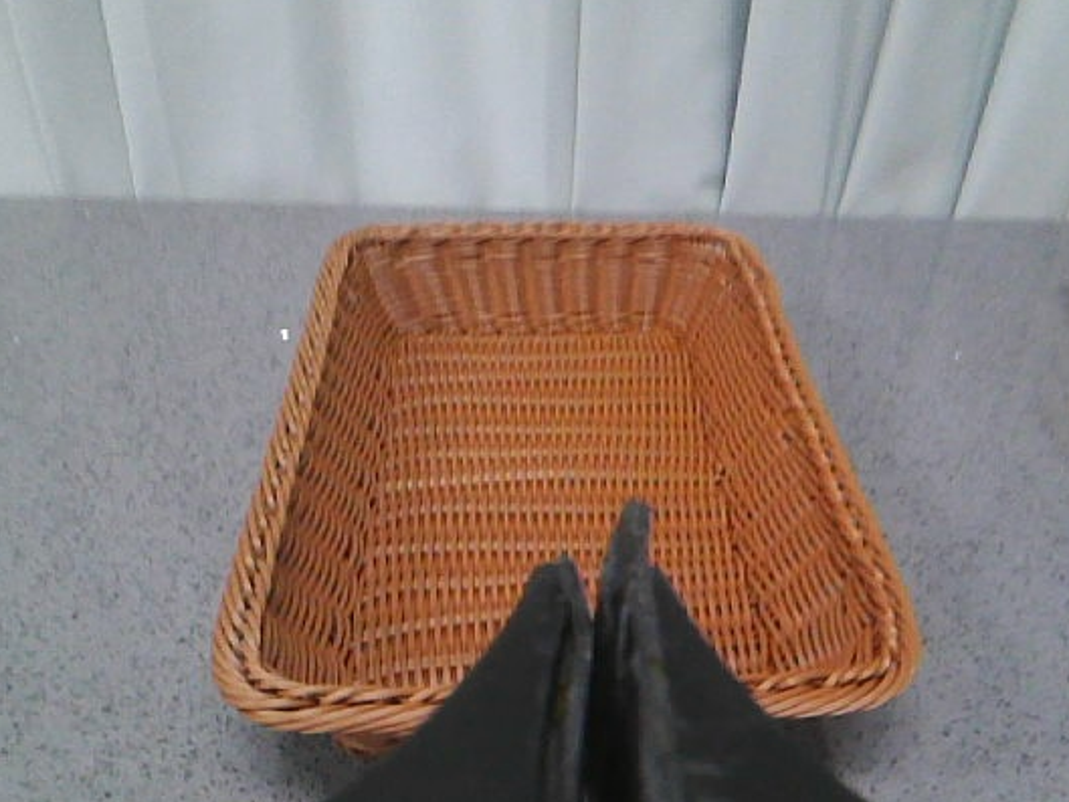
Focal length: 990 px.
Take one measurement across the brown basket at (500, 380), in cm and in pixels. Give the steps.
Real size ~ 24.2 cm
Edge pixels: (255, 498), (844, 451)
Size in the image = sqrt((844 - 255)**2 + (498 - 451)**2) = 591 px
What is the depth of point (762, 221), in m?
0.761
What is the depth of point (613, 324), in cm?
59.8
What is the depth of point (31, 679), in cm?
39.4
